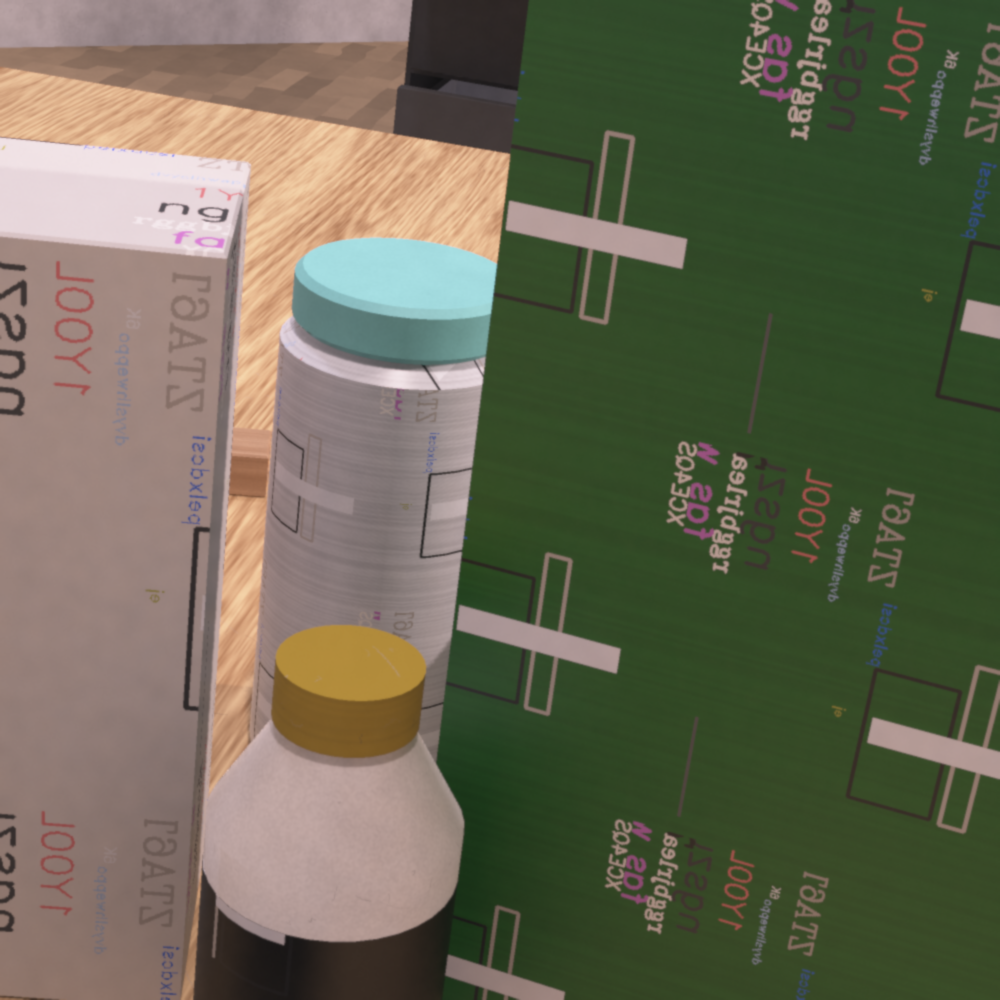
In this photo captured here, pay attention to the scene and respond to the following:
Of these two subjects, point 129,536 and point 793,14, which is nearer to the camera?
point 793,14

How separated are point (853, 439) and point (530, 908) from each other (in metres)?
0.137

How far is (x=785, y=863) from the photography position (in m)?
0.429

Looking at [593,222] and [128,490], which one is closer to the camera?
[593,222]

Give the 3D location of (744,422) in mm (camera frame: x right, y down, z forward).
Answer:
(48, -15, 396)

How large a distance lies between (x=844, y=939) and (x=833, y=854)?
2.1cm

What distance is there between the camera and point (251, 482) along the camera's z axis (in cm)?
74.0

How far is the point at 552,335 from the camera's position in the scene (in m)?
0.402

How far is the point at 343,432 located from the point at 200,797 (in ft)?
0.323

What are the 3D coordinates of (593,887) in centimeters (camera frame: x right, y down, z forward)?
(2.1, 8.5, 44.8)

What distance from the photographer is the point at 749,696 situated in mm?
417

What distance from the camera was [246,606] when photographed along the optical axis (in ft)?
2.190

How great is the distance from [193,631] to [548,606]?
0.257 ft

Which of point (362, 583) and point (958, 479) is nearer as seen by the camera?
point (958, 479)

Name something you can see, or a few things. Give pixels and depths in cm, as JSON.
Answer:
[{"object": "jar", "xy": [373, 451], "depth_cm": 51.9}]

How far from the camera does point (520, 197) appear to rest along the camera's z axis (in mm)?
394

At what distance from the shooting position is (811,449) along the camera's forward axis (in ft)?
1.289

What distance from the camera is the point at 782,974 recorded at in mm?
439
